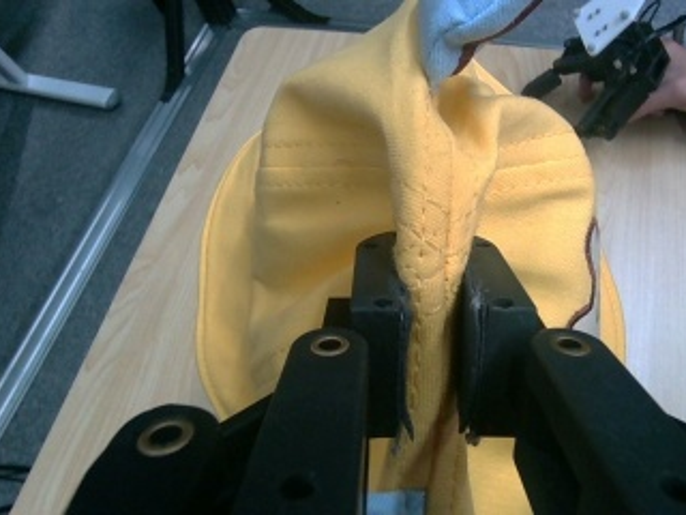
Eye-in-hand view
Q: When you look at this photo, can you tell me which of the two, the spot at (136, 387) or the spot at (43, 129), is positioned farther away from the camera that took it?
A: the spot at (43, 129)
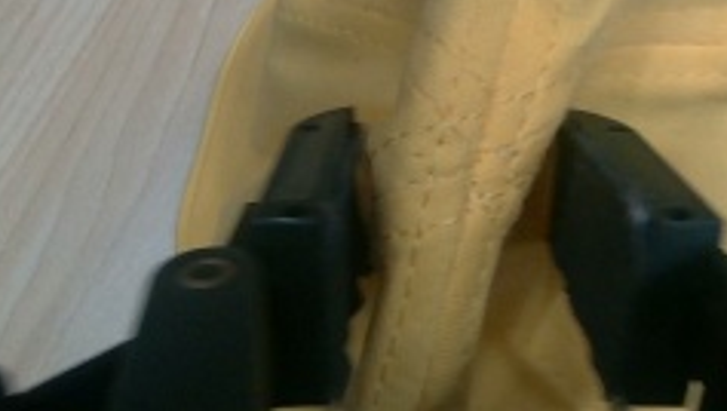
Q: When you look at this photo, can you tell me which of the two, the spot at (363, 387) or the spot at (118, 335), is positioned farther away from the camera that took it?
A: the spot at (118, 335)
